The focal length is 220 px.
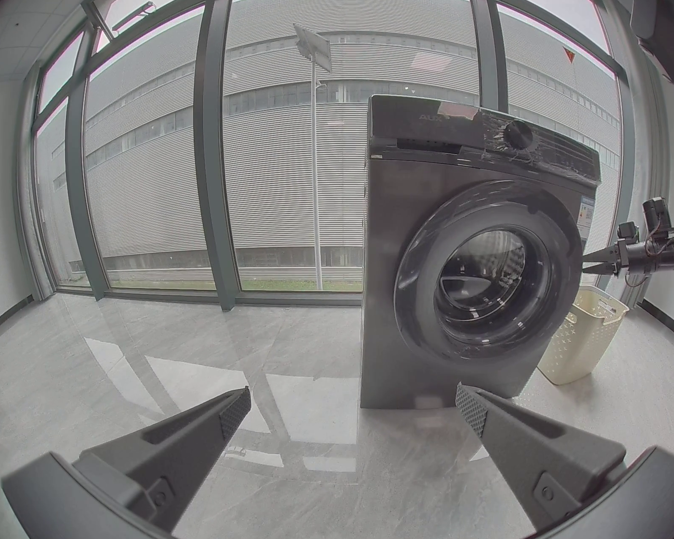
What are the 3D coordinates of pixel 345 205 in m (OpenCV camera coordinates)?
(0.045, -0.339, 1.137)

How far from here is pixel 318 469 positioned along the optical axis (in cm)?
44.9

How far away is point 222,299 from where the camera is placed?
3.999 feet

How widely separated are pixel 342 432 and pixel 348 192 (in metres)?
1.051

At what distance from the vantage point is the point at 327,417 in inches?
23.98

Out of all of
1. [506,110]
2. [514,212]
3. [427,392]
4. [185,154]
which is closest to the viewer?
[514,212]

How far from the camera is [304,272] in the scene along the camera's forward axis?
129.4 cm

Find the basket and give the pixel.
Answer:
(580, 345)

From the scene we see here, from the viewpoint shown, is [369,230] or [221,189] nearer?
[369,230]

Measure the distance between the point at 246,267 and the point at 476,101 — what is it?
64.56 inches

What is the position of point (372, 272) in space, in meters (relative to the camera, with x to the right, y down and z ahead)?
(0.073, 0.005, 0.448)

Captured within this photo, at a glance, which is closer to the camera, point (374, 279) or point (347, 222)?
point (374, 279)

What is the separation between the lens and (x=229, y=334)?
102.3 centimetres

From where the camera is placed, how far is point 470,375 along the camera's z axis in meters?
0.528

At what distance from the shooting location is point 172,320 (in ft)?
3.680

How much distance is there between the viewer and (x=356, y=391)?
0.703m

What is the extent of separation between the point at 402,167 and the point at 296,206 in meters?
0.876

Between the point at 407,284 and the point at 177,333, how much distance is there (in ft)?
3.932
